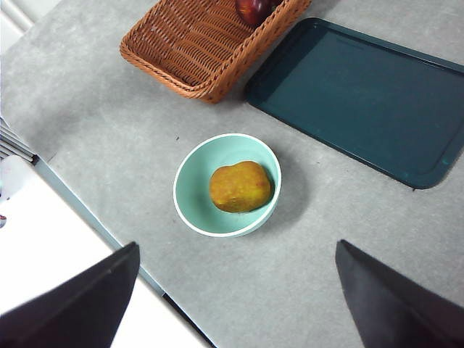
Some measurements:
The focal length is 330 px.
<question>How much more must the gripper move forward for its fingers to be level with the single golden fruit at (239,185)? [cm]</question>
<answer>21.7 cm.</answer>
